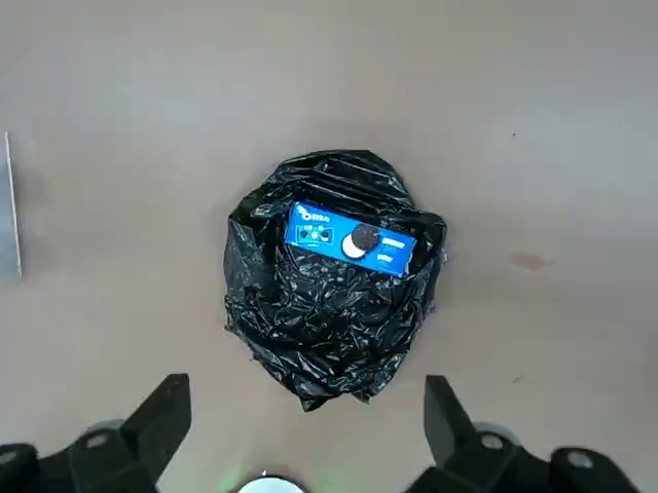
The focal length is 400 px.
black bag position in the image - (330,317)
